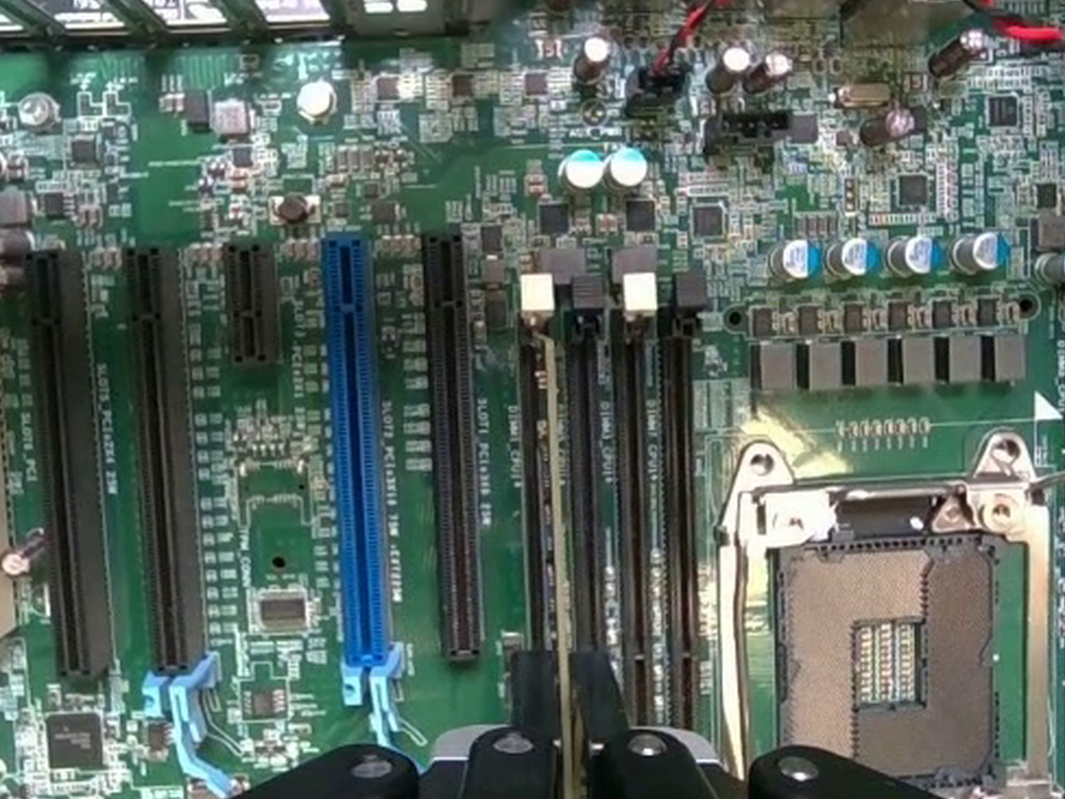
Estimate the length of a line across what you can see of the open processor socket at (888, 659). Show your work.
Physical size ~ 4.9 cm
Edge pixels: (778, 659), (987, 659)
Size in pixels = 987 - 778 = 209 px
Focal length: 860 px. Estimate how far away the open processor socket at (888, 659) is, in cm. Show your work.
Distance = focal length * physical size / size in pixels = 860 * 4.9 / 209 = 20.2 cm
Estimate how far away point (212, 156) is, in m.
0.183
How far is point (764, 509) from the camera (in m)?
0.190
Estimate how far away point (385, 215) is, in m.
0.185
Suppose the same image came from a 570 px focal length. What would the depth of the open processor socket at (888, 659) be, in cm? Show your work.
Distance = focal length * physical size / size in pixels = 570 * 4.9 / 209 = 13.4 cm
